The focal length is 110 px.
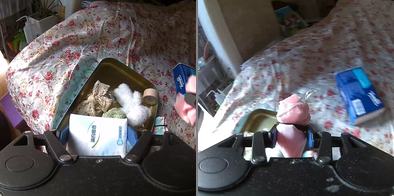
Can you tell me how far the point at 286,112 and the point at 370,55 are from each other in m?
0.508

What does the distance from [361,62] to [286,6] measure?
757 mm

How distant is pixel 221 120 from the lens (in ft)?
1.287

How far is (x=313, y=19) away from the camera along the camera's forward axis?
0.860m

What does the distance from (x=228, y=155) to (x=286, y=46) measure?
0.500 meters

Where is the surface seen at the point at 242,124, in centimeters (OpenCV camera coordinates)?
(-18.4, 9.0, 34.8)

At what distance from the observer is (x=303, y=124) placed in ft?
0.405

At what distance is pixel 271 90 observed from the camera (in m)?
0.404

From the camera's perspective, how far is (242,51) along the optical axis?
49.4cm

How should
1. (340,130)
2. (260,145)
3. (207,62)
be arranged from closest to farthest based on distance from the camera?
(260,145)
(340,130)
(207,62)

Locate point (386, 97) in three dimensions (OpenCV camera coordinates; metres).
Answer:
(0.287, -0.003, 0.273)

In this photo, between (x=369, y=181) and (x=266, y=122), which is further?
(x=266, y=122)

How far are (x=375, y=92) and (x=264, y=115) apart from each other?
339 millimetres

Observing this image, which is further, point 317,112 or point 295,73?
point 295,73

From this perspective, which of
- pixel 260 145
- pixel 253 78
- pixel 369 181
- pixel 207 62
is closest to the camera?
pixel 369 181

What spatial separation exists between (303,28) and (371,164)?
0.936 meters

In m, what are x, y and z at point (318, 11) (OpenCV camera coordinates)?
(0.228, -0.851, 0.856)

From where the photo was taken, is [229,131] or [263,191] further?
[229,131]

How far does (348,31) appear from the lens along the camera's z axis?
50.3cm

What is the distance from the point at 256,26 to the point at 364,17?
0.687m

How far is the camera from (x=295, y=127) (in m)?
0.117

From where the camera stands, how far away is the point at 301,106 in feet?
0.406

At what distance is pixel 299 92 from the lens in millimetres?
386
